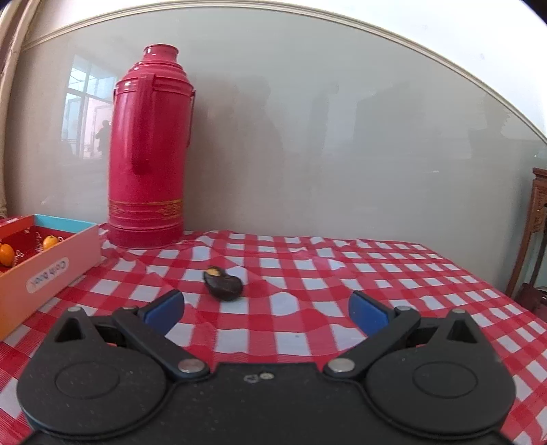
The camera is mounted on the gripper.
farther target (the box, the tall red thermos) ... tall red thermos
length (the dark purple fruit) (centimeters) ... 4.8
